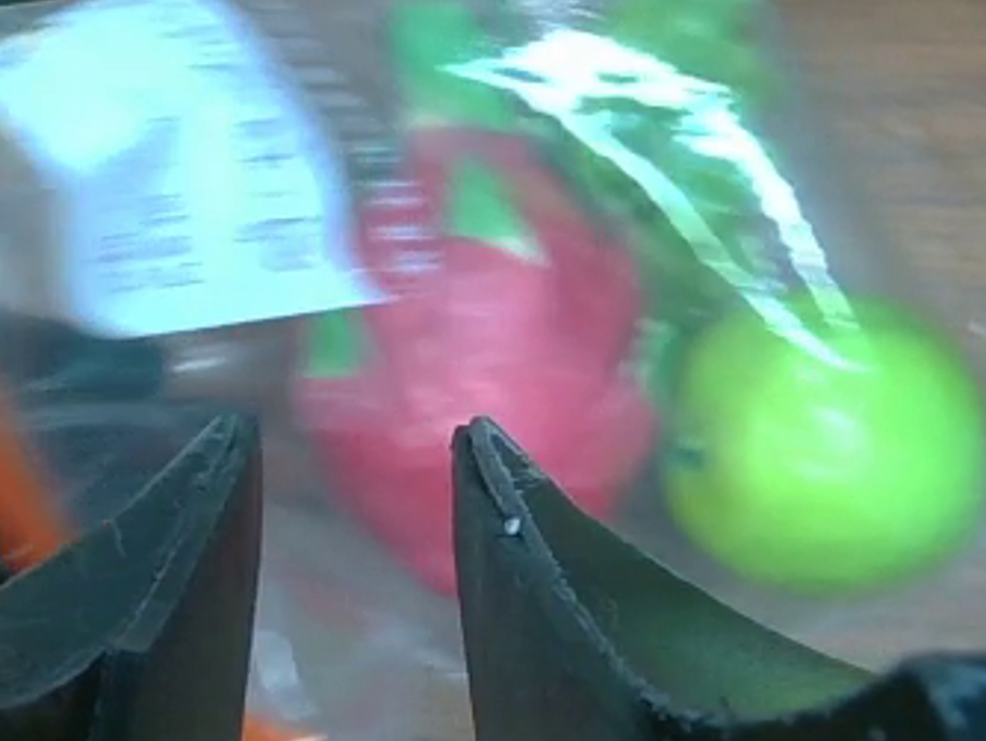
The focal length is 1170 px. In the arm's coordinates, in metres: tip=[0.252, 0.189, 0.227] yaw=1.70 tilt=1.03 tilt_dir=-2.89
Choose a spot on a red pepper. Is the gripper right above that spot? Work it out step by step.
Red pepper: at (521, 335)
Going straight down, the gripper lands at: (489, 460)
Gap right in the image ≈ 0.016 m
Gap up in the image ≈ 0.027 m
Image right, in the arm's axes = (cos(yaw), sin(yaw)) = (cos(1.70), sin(1.70)) = (-0.129, 0.992)
Image up, in the arm's axes = (-sin(yaw), cos(yaw)) = (-0.992, -0.129)
Move = gap right * image right + gap up * image up = 0.016 * (-0.129, 0.992) + 0.027 * (-0.992, -0.129) = (-0.029, 0.012) m
Goal = tip + move = (0.252, 0.189) + (-0.029, 0.012) = (0.223, 0.201) m
Length of the move = sqrt((-0.029)^2 + 0.012^2) = 0.031 m
Lined up (within 0.02 m)? 0.031 >= 0.02, so no
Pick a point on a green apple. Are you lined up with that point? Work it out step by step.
Green apple: at (828, 462)
Going straight down, the gripper lands at: (489, 460)
Gap right in the image ≈ 0.085 m
Gap up in the image ≈ -0.002 m
Image right, in the arm's axes = (cos(yaw), sin(yaw)) = (cos(1.70), sin(1.70)) = (-0.129, 0.992)
Image up, in the arm's axes = (-sin(yaw), cos(yaw)) = (-0.992, -0.129)
Move = gap right * image right + gap up * image up = 0.085 * (-0.129, 0.992) + (-0.002) * (-0.992, -0.129) = (-0.009, 0.085) m
Goal = tip + move = (0.252, 0.189) + (-0.009, 0.085) = (0.243, 0.274) m
Length of the move = sqrt((-0.009)^2 + 0.085^2) = 0.085 m
Lined up (within 0.02 m)? 0.085 >= 0.02, so no
